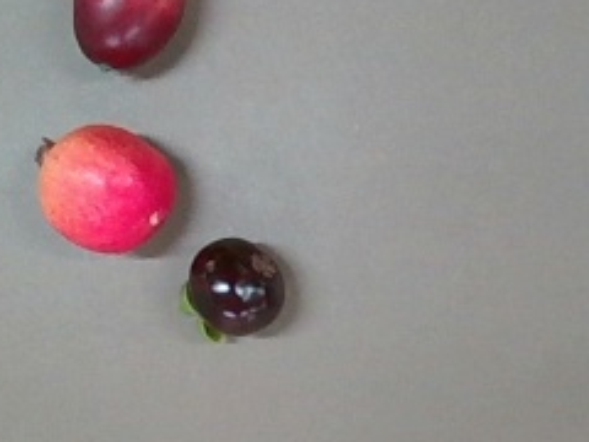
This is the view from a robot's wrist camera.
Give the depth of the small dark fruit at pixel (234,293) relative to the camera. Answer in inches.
22.7 inches

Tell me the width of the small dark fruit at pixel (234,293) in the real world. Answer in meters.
0.060 meters

